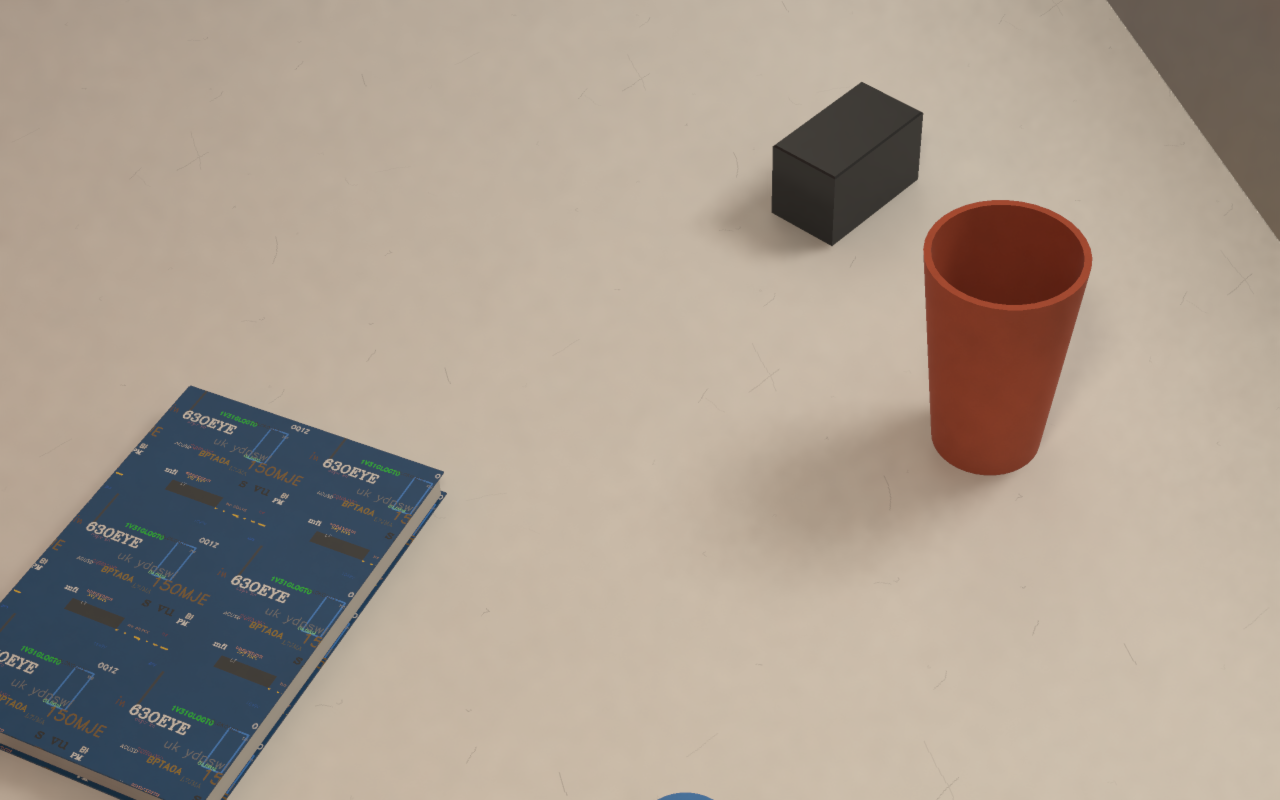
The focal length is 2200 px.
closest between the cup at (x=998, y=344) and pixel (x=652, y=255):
The cup at (x=998, y=344).
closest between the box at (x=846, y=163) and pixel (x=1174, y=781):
Pixel (x=1174, y=781).
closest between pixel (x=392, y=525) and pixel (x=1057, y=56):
Pixel (x=392, y=525).
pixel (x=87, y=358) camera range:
38.3 in.
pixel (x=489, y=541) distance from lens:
35.0 in.
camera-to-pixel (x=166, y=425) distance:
36.3 in.
